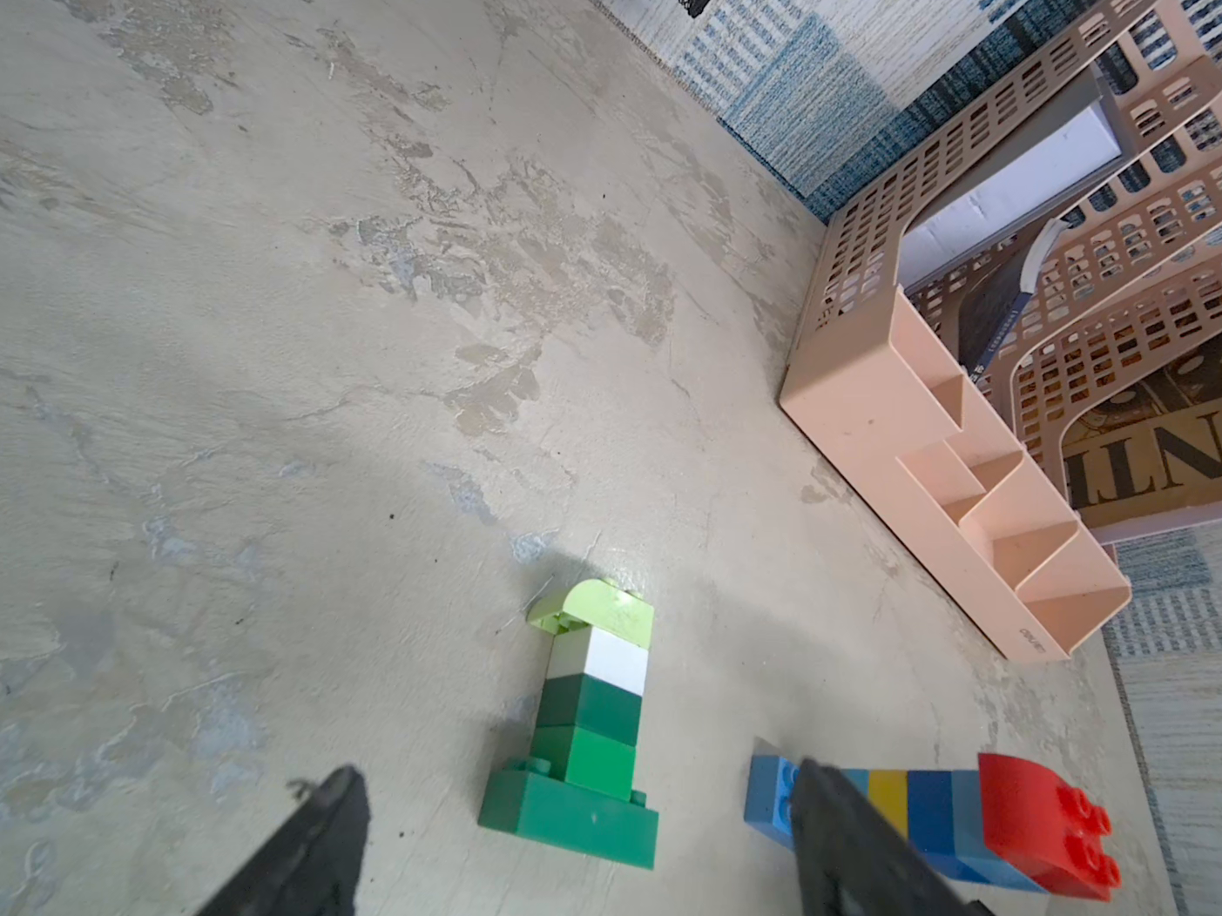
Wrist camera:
**Question:** Trimming a strip off just one side edge, which side, right or left, would you crop to cut out the red lego brick at (1047,825) but keep the striped lego tower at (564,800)?
**Answer:** Right.

**Question:** A gripper sweeps horizontally across the image from the right edge to the left edge. Which does it pass first, the striped lego tower or the red lego brick at (1047,825)?
**Answer:** The red lego brick.

